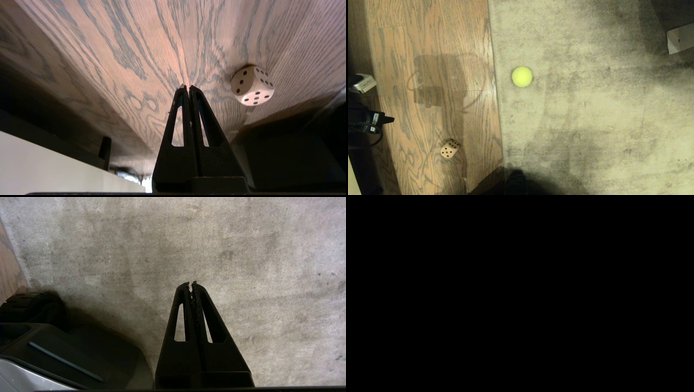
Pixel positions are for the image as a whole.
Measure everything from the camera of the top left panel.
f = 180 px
Does a 24 mm opening suffice to grasp the dice at (x=253, y=85) across its width?
No

Camera-to-dice at (x=253, y=85) range? No need to be exact. Tell me briefly.
It's roughly 259 mm from the lens.

